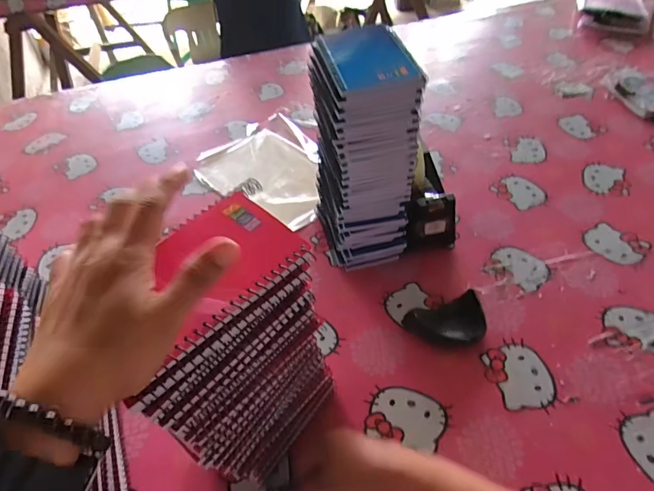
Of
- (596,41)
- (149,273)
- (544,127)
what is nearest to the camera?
(149,273)

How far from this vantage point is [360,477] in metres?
0.35

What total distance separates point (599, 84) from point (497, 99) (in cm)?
23.2

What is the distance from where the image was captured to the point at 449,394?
19.25 inches

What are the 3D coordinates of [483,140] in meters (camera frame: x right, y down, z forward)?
(0.304, -0.203, 0.817)

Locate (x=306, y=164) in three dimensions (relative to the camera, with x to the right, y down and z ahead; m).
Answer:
(-0.037, -0.145, 0.761)

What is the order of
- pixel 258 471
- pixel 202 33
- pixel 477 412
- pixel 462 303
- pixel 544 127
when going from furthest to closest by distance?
pixel 202 33
pixel 544 127
pixel 462 303
pixel 477 412
pixel 258 471

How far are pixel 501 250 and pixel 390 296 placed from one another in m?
0.19

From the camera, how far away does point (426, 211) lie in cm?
57.8

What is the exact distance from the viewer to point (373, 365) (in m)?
0.52

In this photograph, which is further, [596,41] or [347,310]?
[596,41]

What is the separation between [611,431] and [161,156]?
0.83 m

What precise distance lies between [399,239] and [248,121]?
0.48 metres

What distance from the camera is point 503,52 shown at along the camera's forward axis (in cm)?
103.7

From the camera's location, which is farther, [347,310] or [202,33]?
[202,33]

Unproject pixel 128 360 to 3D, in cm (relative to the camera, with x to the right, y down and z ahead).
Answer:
(-9.4, 5.5, 20.1)

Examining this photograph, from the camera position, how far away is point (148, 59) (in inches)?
79.47

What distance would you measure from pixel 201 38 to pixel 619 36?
205.7cm

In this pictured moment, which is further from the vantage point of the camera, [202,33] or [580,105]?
[202,33]

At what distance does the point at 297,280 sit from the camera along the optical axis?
10.79 inches

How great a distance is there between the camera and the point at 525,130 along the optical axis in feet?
2.72

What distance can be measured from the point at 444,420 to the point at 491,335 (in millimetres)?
128

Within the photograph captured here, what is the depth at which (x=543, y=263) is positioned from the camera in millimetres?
604
